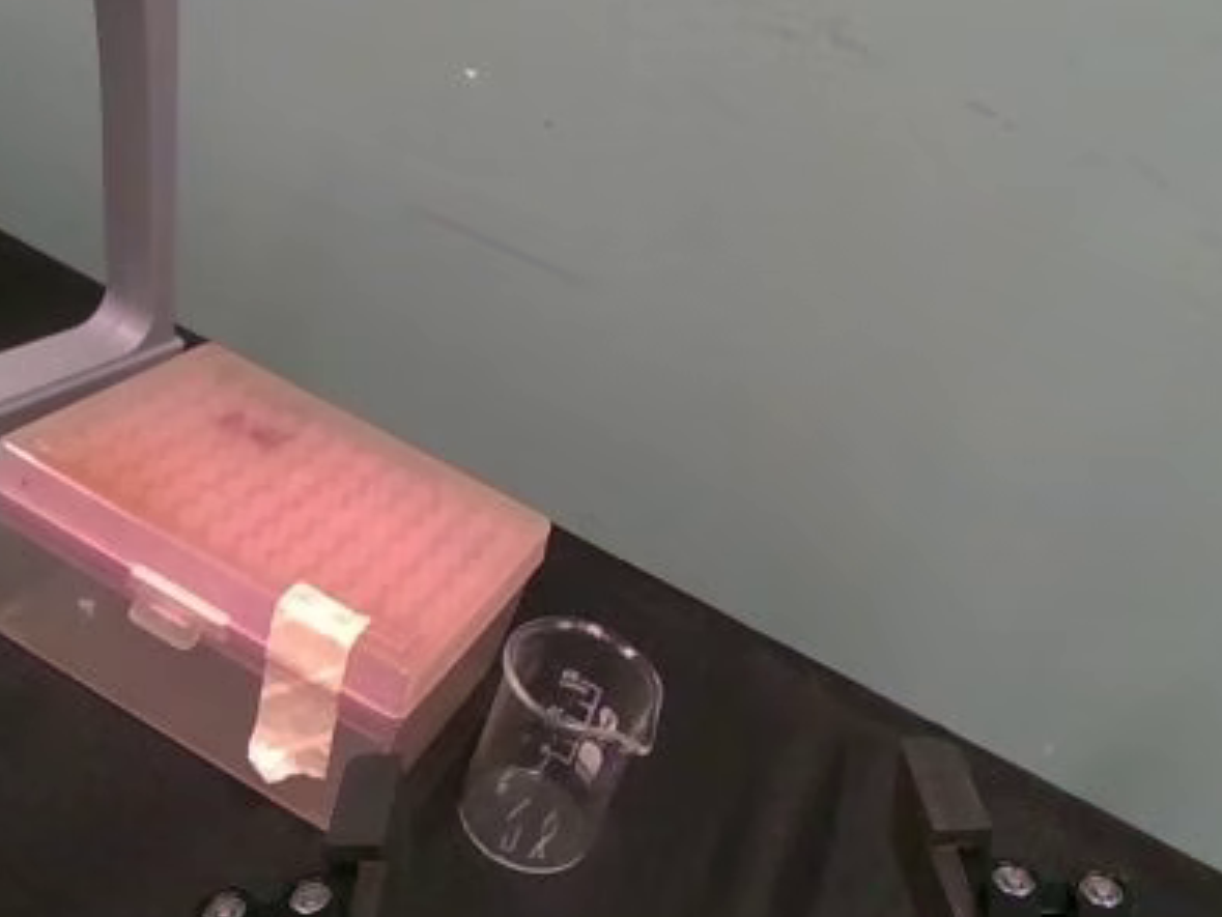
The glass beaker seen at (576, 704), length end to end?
0.061 m
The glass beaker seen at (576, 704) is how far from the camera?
0.304 m
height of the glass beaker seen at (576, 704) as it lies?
0.046 m
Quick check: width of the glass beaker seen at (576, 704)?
0.033 m
